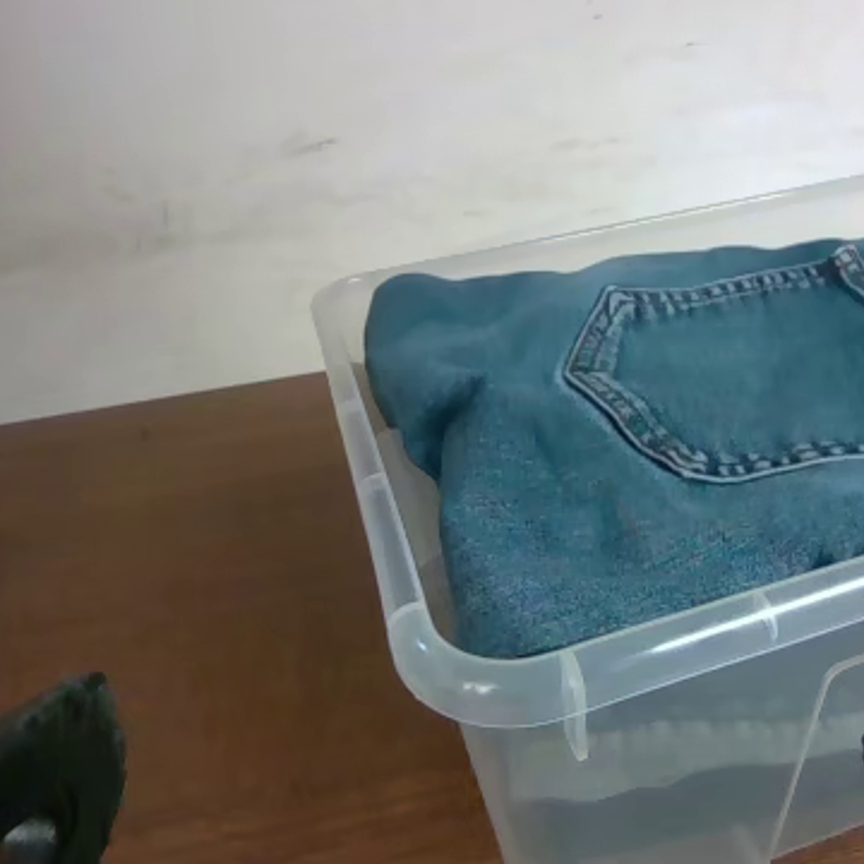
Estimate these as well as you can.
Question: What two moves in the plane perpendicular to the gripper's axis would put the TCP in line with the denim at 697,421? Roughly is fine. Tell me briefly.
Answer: Move the gripper 3 inches right and 2 inches down.

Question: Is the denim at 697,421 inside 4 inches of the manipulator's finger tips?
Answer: No.

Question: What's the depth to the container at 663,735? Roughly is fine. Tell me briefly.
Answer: That's 7 inches.

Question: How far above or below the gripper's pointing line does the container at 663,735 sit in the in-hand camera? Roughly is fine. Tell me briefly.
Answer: 3 inches down.

